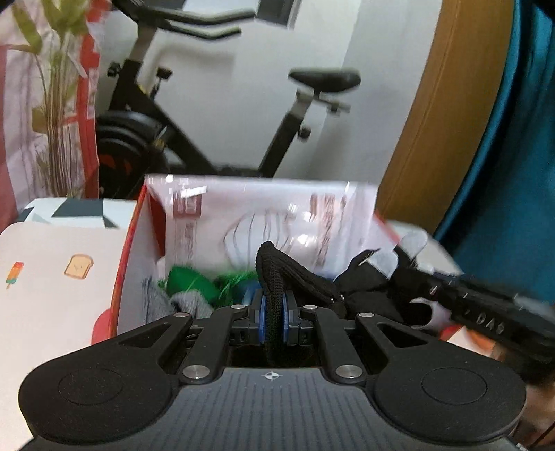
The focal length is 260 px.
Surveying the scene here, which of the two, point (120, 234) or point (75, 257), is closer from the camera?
point (75, 257)

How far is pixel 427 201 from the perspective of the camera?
2.404 ft

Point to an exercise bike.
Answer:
(178, 137)

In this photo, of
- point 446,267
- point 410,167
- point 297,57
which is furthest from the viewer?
point 297,57

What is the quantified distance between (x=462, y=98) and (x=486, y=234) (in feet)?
1.296

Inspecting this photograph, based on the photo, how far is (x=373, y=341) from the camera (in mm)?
71

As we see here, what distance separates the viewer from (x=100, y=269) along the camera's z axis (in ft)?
0.954

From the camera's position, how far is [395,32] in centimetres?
61.4

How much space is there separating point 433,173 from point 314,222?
0.591m

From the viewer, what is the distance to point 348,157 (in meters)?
0.934

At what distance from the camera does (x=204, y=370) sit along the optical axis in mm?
58

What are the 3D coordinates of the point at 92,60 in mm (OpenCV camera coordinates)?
(-462, -441, 427)

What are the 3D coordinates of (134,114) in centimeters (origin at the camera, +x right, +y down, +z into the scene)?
(-44.0, -37.7, 67.6)

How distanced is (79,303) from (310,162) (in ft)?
3.802

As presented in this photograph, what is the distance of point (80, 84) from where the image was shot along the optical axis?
1.388ft

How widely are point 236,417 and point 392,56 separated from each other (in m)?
0.971

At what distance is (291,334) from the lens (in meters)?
0.095

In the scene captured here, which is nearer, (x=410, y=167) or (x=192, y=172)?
(x=410, y=167)
